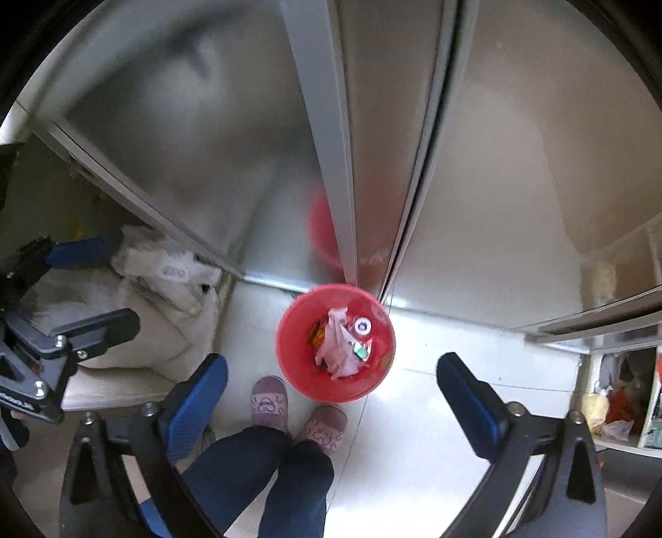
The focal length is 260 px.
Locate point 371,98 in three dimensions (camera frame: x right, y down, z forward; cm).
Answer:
(1.8, -8.7, 9.6)

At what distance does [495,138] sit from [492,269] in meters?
0.203

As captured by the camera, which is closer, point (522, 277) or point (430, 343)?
point (522, 277)

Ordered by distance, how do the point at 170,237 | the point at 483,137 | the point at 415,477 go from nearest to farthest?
1. the point at 483,137
2. the point at 170,237
3. the point at 415,477

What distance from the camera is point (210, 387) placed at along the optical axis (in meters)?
0.089

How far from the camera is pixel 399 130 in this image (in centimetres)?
11.4

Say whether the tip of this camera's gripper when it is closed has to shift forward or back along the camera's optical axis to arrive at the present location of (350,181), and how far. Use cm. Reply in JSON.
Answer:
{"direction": "forward", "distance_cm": 3.7}

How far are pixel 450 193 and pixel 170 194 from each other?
11.60 inches

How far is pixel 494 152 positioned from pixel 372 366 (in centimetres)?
49.7

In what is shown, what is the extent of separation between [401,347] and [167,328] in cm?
58.0

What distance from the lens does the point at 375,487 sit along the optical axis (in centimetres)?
52.4

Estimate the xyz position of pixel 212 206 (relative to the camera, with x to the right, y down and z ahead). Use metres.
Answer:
(-0.140, -0.088, 0.262)

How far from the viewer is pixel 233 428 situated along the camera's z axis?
59.8 cm

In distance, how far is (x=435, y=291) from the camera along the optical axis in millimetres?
408

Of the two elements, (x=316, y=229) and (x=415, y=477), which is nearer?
(x=316, y=229)

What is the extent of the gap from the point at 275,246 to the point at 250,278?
0.310 m

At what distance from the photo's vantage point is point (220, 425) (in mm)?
602

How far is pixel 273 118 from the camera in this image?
0.121m

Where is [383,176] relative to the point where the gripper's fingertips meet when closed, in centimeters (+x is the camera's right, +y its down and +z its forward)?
(3.3, -10.8, 3.0)

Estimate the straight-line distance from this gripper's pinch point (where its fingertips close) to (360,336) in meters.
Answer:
0.438

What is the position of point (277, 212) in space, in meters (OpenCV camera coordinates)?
(-0.059, -0.073, 0.253)

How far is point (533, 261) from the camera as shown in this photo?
8.05 inches

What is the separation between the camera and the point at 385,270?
1.195ft

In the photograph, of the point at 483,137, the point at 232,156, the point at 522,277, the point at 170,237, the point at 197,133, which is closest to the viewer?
the point at 483,137

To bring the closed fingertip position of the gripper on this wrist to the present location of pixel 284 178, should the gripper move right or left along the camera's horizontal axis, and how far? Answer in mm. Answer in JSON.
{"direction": "left", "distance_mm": 40}

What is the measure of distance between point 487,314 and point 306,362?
41.8cm

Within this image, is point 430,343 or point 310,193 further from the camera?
point 430,343
